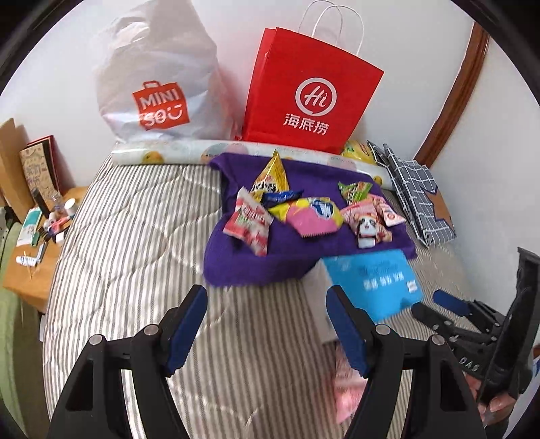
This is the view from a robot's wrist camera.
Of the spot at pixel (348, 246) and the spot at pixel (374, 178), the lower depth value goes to the spot at pixel (348, 246).
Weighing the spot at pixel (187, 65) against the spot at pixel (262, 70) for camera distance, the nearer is the spot at pixel (187, 65).
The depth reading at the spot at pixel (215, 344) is 18.9 cm.
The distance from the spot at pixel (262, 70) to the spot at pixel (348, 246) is 33.9 cm.
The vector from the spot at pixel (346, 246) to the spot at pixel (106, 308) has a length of 34.6 cm.
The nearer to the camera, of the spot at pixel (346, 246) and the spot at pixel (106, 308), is the spot at pixel (106, 308).
